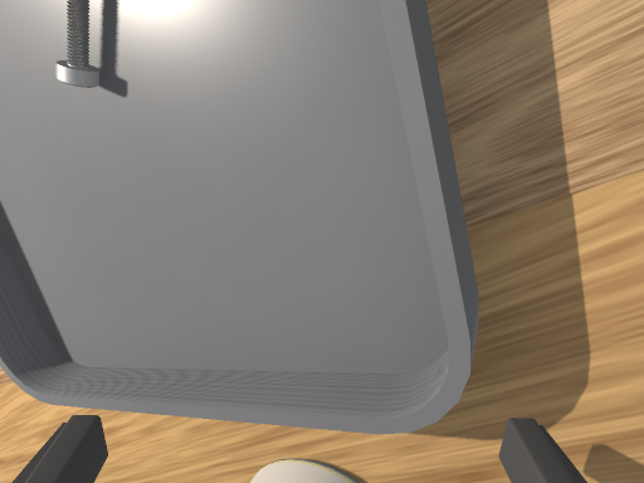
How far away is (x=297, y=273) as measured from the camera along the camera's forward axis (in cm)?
17.1

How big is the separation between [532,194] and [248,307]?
12.0 cm

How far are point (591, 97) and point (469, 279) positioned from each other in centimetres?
6.0

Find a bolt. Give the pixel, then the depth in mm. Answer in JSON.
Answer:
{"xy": [78, 49], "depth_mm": 166}

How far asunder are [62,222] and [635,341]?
249mm

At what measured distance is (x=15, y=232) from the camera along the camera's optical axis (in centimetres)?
23.8

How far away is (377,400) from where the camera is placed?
0.508ft

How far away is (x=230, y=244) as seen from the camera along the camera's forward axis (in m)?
0.180

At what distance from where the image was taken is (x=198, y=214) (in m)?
0.181

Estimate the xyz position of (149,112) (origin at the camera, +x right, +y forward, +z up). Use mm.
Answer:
(-70, 174, 52)

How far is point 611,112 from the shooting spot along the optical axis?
0.115 metres

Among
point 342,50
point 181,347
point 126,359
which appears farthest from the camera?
point 126,359

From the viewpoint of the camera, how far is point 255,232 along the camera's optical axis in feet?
0.565

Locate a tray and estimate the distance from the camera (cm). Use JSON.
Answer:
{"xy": [234, 214], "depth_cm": 17.4}

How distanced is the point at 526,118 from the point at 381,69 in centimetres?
4.5

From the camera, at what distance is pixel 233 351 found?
200 millimetres

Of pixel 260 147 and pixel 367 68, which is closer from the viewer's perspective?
pixel 367 68

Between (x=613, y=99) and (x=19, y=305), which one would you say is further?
(x=19, y=305)

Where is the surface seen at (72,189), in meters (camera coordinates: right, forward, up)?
(-0.121, 0.208, 0.025)
